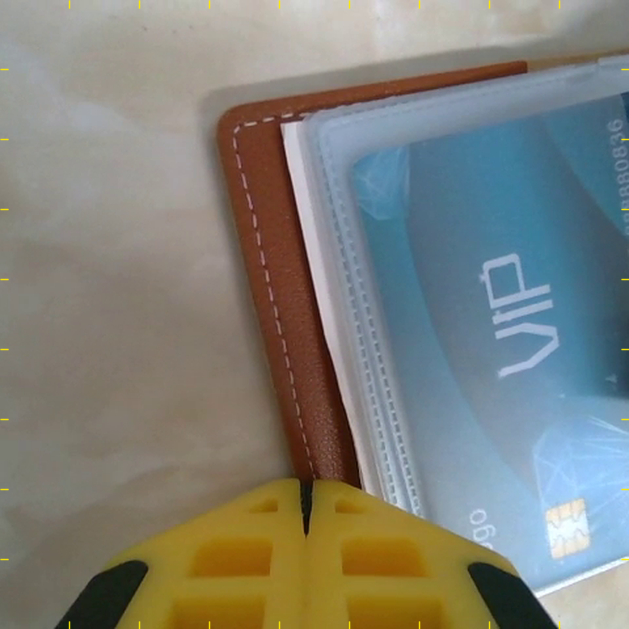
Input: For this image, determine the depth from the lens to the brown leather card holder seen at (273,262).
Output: 8.3 cm
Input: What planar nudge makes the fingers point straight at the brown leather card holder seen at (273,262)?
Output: Left 0.6 cm, up 4.4 cm
